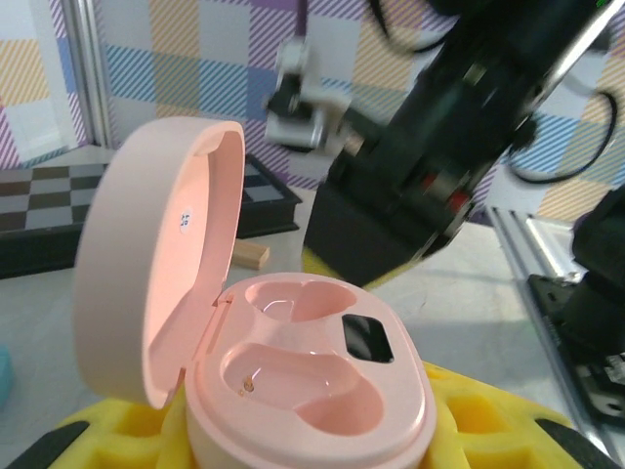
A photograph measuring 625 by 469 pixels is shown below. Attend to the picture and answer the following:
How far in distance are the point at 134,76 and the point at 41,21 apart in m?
0.148

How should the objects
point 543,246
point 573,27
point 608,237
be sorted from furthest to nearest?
point 543,246 > point 608,237 > point 573,27

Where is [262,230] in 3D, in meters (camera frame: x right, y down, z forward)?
(-0.057, -0.007, 0.488)

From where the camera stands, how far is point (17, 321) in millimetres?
322

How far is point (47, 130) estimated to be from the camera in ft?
2.118

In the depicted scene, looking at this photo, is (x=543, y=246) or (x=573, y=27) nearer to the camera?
(x=573, y=27)

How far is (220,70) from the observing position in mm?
655

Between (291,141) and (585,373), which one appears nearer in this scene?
(291,141)

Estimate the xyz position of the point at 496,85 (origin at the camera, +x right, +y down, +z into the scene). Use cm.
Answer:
(8.4, -6.7, 16.8)

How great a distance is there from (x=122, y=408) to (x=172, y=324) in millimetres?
17

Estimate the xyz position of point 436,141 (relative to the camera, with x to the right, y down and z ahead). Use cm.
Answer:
(5.9, -4.3, 17.5)

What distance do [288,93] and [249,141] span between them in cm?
50.5

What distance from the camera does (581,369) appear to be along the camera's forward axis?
33.8 centimetres

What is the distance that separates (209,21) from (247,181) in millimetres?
300

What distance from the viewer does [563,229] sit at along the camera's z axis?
612 mm

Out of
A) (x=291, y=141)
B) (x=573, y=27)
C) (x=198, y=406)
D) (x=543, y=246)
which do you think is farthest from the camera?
(x=543, y=246)

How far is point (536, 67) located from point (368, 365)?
0.164 metres

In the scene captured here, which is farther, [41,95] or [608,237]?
[41,95]

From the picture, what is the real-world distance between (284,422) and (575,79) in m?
0.683

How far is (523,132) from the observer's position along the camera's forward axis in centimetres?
18.0

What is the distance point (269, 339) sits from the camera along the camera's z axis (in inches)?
2.68

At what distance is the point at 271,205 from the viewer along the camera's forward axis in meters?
0.477

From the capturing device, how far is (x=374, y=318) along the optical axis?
78mm
